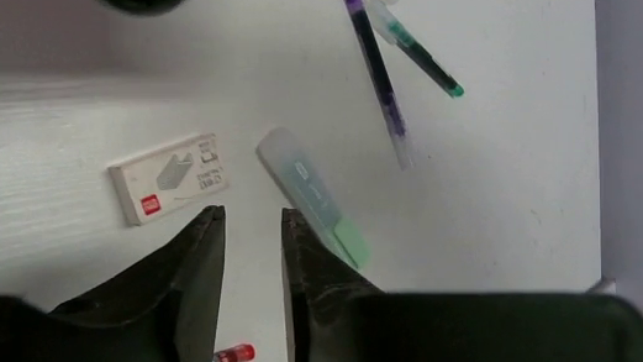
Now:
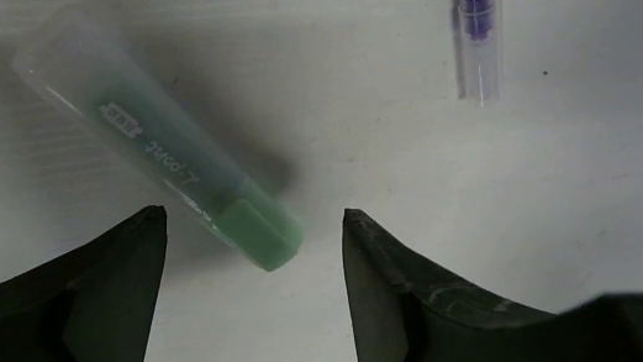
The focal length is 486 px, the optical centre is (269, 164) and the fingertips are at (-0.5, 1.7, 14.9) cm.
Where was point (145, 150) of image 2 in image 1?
[308, 186]
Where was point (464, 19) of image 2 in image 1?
[393, 128]
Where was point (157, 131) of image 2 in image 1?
[314, 179]
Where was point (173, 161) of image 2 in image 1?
[319, 194]
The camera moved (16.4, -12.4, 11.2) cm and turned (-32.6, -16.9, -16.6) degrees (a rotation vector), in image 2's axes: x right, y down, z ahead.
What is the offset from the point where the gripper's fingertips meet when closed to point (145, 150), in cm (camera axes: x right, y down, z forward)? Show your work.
Match in image 1: (308, 186)
Lens distortion: small
With the camera's turn undone = (308, 186) rotated by (32.6, 16.9, 16.6) degrees = (517, -86)
Disparity in x = 517 − 145 = 372 px
Pixels from centre = 517 − 269 = 248 px
Depth = (focal length × move right − pixels from centre × move ahead) / disparity = (486 × 16.4 − 248 × 11.2) / 372 = (7970.4 − 2777.6) / 372 = 5192.8 / 372 = 14.0 cm
Right of the camera = (x − centre x) × depth / focal length = (145 − 269) × 14.0 / 486 = -3.6 cm
Down from the camera = (y − centre y) × depth / focal length = (150 − 164) × 14.0 / 486 = -0.4 cm
From the fingertips = (right, down, depth) − fingertips = (-3.6, -0.4, 14.0) − (-0.5, 1.7, 14.9) = (-3.1, -2.1, -0.9) cm
Would closing now pinch that exact spot? no
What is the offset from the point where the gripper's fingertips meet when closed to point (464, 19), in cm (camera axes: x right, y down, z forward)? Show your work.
Match in image 1: (393, 128)
Lens distortion: small
With the camera's turn undone = (393, 128) rotated by (32.6, 16.9, 16.6) degrees = (677, -145)
Disparity in x = 677 − 464 = 213 px
Pixels from centre = 677 − 269 = 408 px
Depth = (focal length × move right − pixels from centre × move ahead) / disparity = (486 × 16.4 − 408 × 11.2) / 213 = (7970.4 − 4569.6) / 213 = 3400.8 / 213 = 16.0 cm
Right of the camera = (x − centre x) × depth / focal length = (464 − 269) × 16.0 / 486 = 6.4 cm
Down from the camera = (y − centre y) × depth / focal length = (19 − 164) × 16.0 / 486 = -4.8 cm
From the fingertips = (right, down, depth) − fingertips = (6.4, -4.8, 16.0) − (-0.5, 1.7, 14.9) = (6.9, -6.5, 1.1) cm
Would closing now pinch that exact spot? no
